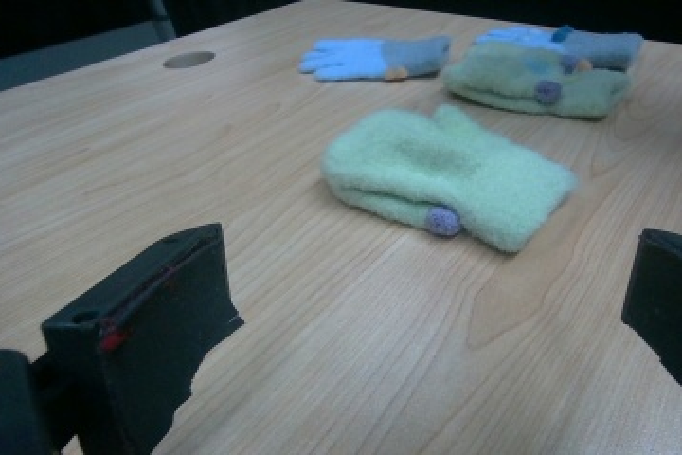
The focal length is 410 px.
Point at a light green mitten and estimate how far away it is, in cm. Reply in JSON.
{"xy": [446, 175], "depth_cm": 19.6}
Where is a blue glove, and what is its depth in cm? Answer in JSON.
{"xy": [563, 38], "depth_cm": 34.9}
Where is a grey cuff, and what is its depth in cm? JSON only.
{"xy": [417, 55], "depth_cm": 32.7}
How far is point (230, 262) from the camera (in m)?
0.183
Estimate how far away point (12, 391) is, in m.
0.053
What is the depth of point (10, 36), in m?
1.265
